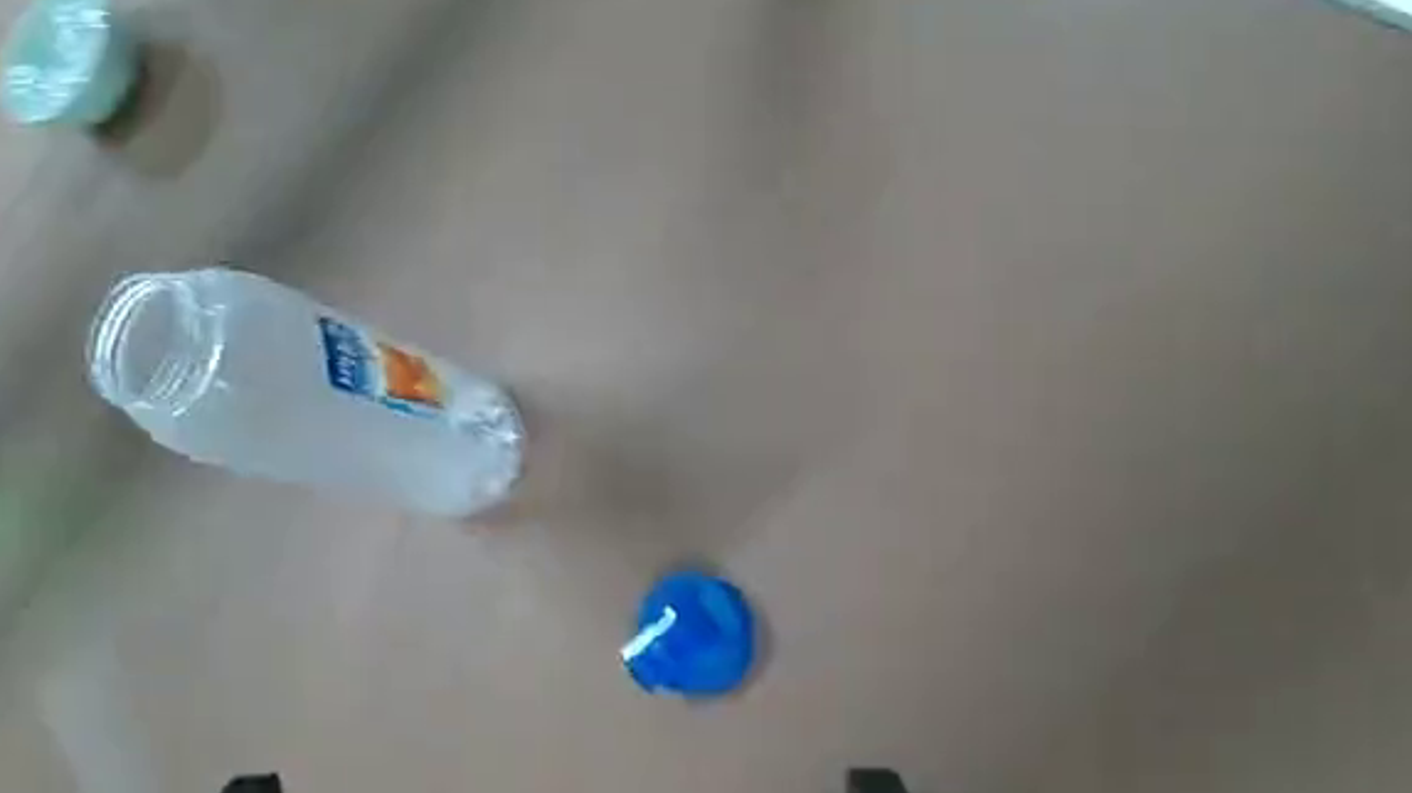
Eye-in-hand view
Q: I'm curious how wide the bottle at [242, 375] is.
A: 8 centimeters
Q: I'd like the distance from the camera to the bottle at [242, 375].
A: 40 centimeters
